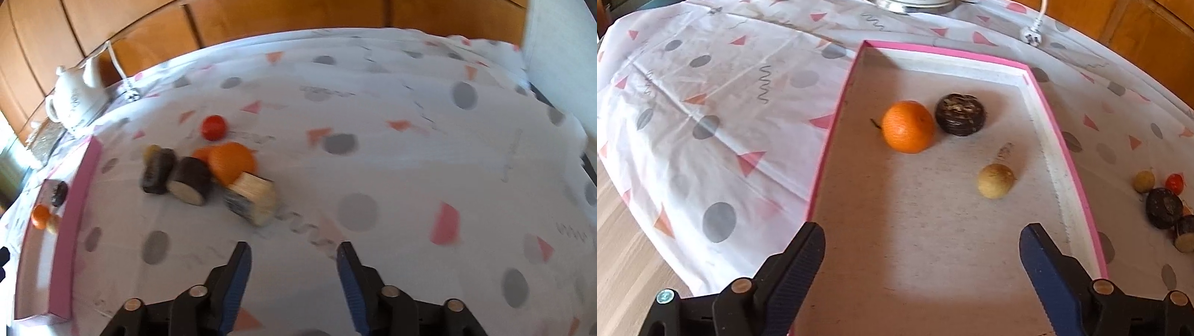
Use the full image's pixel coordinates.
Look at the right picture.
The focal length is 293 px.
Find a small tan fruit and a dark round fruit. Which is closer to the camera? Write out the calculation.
Small tan fruit: at (995, 180), depth ≈ 20.1 cm
Dark round fruit: at (961, 113), depth ≈ 24.0 cm
Compare the depths: 20.1 < 24.0
Answer: small tan fruit
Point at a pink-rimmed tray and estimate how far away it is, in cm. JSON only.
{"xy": [839, 138], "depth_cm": 21.8}
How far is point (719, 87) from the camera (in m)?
0.255
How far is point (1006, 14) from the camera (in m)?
0.476
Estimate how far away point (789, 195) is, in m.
0.191
